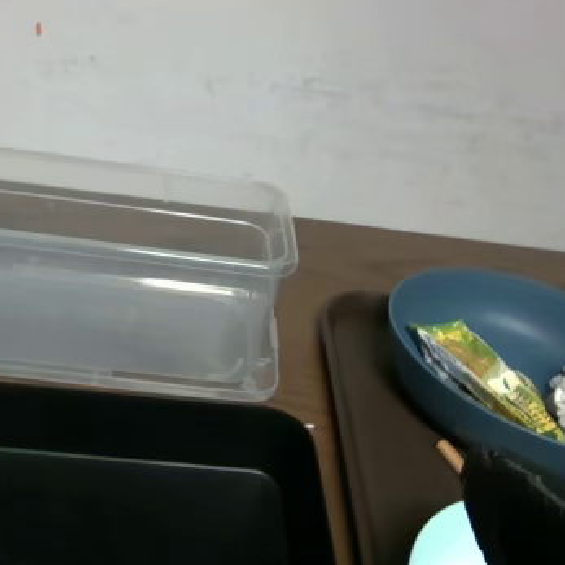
Please say whether the black tray at (158, 487) lies to the right of the robot's hand. (yes/no)
no
Please report the left/right offset of the brown serving tray at (401, 479) from the gripper. A rough figure will do.
4 inches to the right
If the end effector travels 2 inches straight along where it's pointed, does it stop short of the black tray at (158, 487)? (yes/no)
yes
by how far is the black tray at (158, 487) above or below the gripper axis in the wrist cam image
A rough figure will do.
6 inches down
Tell me the along-axis distance from the gripper's tips to the brown serving tray at (401, 479). A rough figure will do.
6 inches
